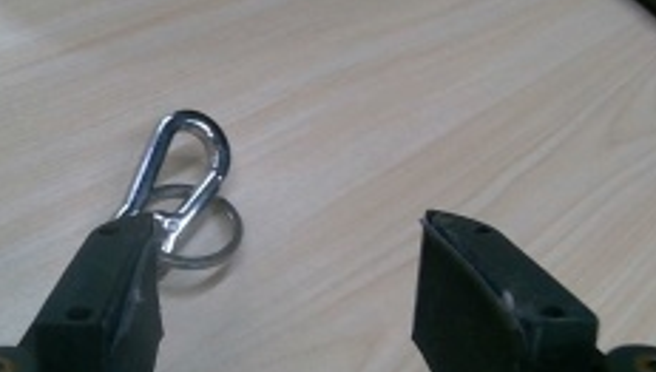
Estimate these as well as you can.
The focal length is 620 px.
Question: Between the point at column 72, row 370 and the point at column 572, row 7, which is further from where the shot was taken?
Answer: point at column 572, row 7

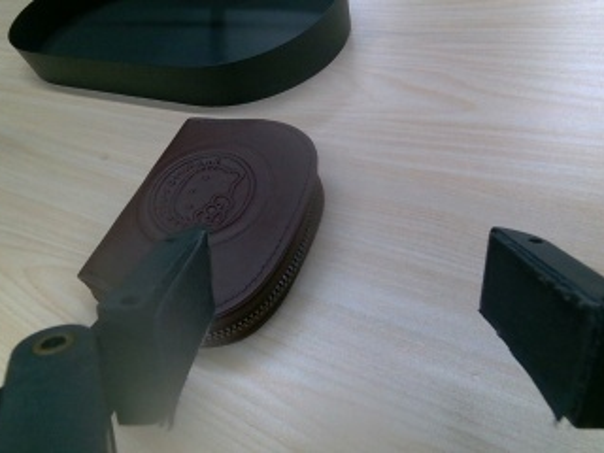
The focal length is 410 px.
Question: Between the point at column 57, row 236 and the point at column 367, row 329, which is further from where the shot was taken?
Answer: point at column 57, row 236

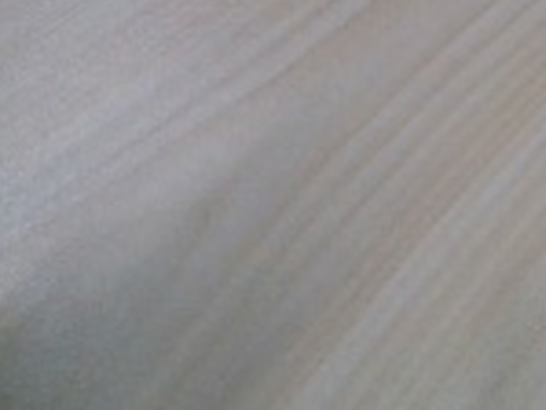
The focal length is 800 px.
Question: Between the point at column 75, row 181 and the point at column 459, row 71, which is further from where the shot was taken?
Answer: point at column 459, row 71

